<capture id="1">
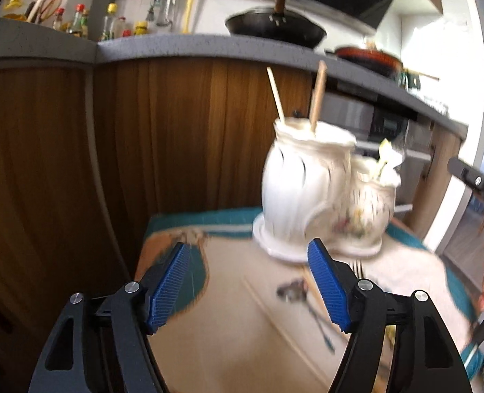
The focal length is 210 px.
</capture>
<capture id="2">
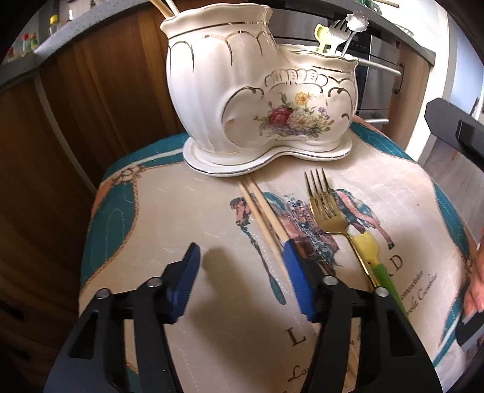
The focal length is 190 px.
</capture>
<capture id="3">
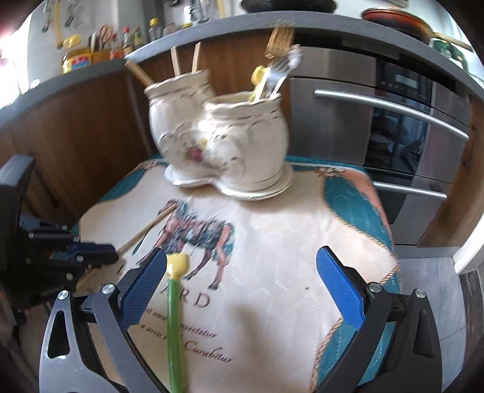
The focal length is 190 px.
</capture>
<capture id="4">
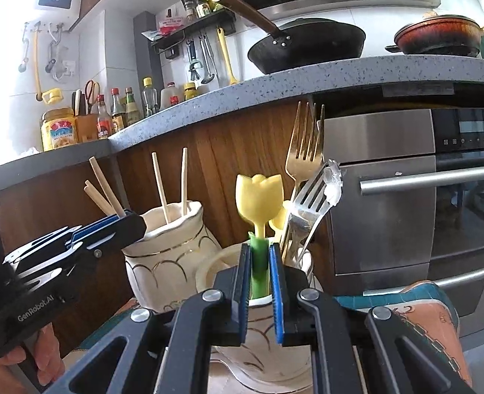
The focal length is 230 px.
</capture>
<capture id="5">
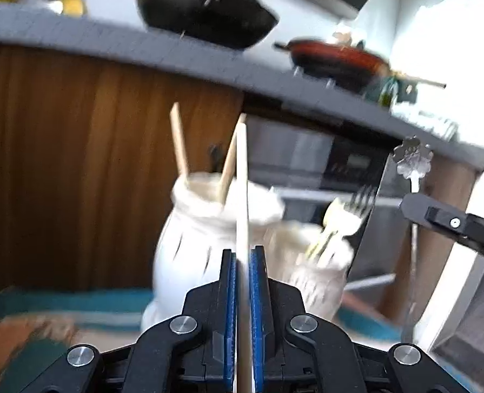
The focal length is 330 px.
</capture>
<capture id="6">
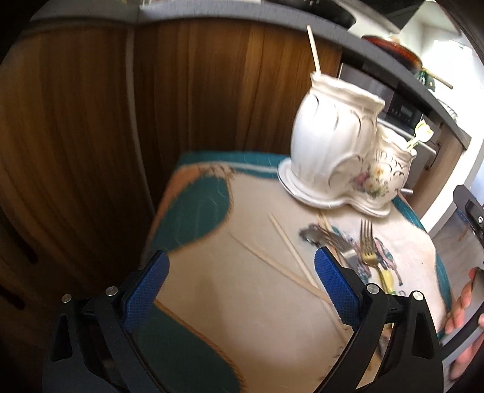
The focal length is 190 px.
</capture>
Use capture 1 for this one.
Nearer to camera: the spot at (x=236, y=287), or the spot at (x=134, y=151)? the spot at (x=236, y=287)
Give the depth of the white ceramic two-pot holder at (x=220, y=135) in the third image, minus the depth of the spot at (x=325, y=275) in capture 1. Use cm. 7.8 cm
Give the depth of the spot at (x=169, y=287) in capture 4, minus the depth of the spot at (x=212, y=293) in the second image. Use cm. 4.3 cm
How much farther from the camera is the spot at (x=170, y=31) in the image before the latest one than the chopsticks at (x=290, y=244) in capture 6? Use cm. 46.9 cm
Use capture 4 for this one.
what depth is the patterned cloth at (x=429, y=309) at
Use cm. around 15.9 cm
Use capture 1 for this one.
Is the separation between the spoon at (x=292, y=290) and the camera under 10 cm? nope
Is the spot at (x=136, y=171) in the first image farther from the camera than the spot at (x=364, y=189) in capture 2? yep
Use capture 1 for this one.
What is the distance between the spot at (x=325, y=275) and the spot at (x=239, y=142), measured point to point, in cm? around 37.4 cm
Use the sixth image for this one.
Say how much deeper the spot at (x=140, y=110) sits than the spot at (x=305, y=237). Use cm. around 16.7 cm
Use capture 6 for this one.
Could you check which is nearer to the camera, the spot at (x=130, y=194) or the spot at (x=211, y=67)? the spot at (x=211, y=67)
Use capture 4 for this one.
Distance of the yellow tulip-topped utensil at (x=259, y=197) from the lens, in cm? around 13.2 cm
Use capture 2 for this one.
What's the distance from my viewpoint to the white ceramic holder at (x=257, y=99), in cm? around 11.3 cm
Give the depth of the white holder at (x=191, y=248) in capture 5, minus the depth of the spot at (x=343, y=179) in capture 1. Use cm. 4.1 cm
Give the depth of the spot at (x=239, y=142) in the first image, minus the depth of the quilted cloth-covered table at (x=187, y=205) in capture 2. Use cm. 26.5 cm
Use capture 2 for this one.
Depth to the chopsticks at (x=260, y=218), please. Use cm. around 14.9 cm
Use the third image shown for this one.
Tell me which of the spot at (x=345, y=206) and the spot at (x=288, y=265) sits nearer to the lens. the spot at (x=288, y=265)
